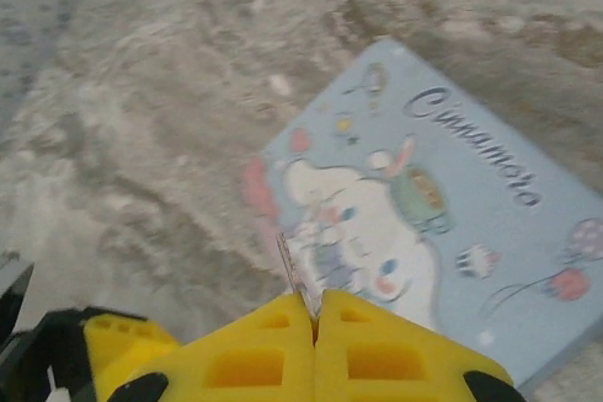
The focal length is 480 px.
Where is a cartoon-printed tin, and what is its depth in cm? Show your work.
Location: (407, 199)
Opposite edges: (296, 119), (585, 342)
Apparent size = √((585 − 296)² + (342 − 119)²) = 365 px
True size ≈ 17.5 cm
Distance = focal length × true size ÷ apparent size = 480 × 17.5 ÷ 365 = 23.0 cm
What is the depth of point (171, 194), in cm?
42.4
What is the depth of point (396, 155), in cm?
23.9
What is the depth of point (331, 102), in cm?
27.6
